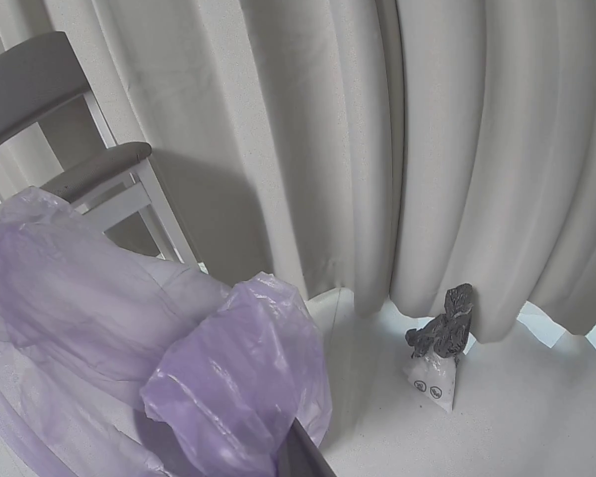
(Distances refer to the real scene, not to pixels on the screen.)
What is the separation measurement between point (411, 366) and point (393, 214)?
267 mm

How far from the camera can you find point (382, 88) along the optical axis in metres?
0.287

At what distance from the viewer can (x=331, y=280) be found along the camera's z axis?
0.592m

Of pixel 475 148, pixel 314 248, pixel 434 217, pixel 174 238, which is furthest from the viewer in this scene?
pixel 314 248

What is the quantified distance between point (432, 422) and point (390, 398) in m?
0.088

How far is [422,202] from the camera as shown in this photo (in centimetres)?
37.8

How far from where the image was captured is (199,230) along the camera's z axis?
0.538m

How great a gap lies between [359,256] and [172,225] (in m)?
0.330

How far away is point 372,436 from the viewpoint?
34.9 centimetres

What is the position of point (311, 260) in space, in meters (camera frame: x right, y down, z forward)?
(0.028, 0.045, 0.533)

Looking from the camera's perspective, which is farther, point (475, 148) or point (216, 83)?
point (216, 83)

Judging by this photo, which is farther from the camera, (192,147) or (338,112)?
(192,147)

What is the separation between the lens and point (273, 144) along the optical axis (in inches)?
15.23

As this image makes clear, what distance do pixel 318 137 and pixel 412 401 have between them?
0.481 metres

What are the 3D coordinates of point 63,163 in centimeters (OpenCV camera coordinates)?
(-65.8, -24.8, 55.4)

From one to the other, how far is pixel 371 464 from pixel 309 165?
0.502 meters

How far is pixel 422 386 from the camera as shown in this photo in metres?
0.380

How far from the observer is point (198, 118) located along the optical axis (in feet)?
1.427

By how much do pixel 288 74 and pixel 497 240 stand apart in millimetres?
394

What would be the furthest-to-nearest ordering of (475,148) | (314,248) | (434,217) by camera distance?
(314,248)
(434,217)
(475,148)

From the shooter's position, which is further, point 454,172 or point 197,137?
point 197,137

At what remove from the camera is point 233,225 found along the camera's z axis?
1.870 ft

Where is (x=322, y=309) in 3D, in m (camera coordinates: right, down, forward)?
(0.061, 0.166, 0.597)
